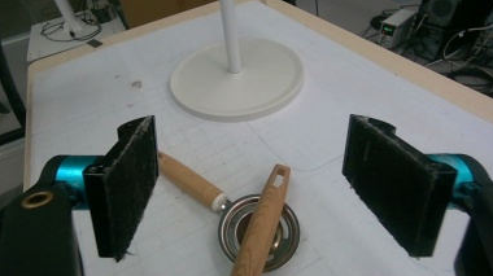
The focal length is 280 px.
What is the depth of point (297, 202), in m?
0.277
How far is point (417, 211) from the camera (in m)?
0.068
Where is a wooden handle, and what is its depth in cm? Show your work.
Pixel: (253, 253)
Edge pixels: (251, 219), (276, 227)
Size in pixels = √((276 − 251)² + (227 − 219)²) = 26 px
Real size ≈ 2.1 cm
Depth = focal length × real size ÷ size in pixels = 280 × 2.1 ÷ 26 = 22.6 cm
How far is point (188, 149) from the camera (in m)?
0.348
